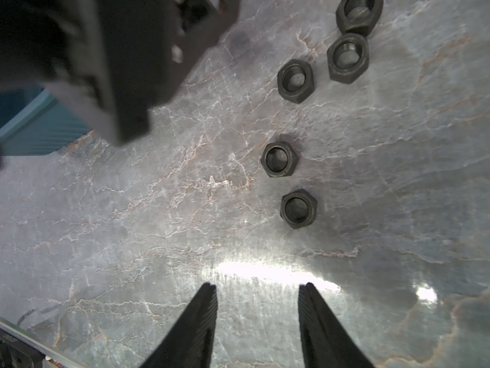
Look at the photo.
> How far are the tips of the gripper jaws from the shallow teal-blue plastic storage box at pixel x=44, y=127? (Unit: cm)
21.8
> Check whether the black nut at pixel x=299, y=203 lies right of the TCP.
yes
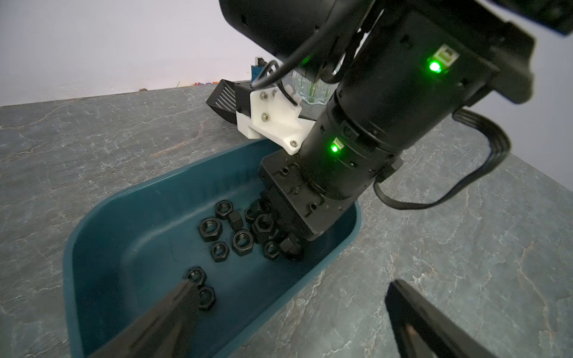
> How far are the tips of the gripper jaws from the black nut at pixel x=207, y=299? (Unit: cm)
14.3
